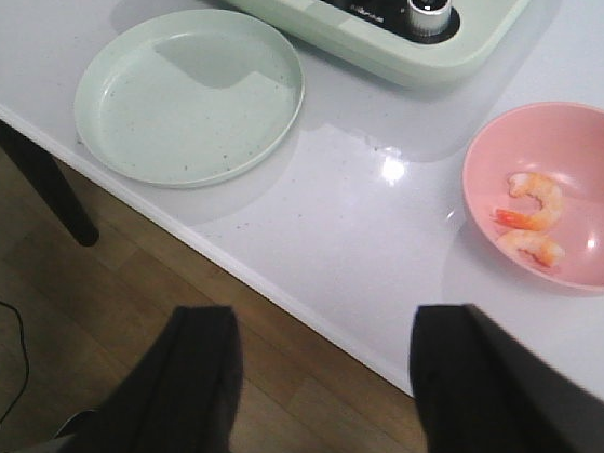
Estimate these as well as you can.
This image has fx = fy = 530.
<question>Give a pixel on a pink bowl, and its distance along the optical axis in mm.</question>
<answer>(576, 128), 356 millimeters</answer>
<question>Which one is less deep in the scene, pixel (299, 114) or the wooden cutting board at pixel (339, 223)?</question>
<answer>I can't find the wooden cutting board in this picture.</answer>
